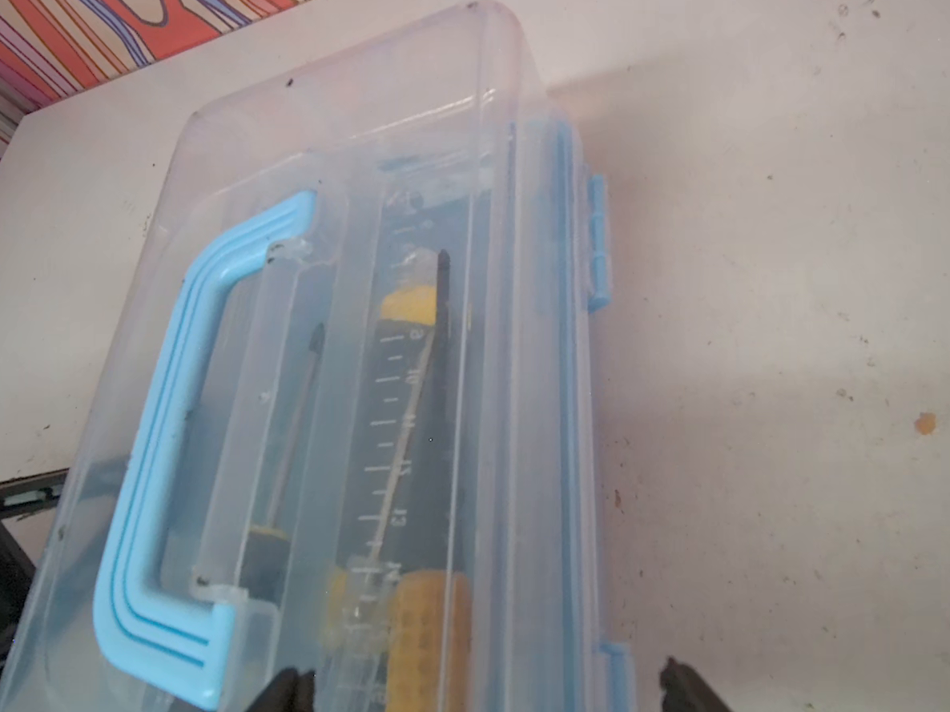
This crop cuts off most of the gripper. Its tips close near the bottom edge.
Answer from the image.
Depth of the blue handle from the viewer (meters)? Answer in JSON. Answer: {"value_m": 0.14}
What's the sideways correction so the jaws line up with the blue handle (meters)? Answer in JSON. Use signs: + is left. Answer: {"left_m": 0.08}
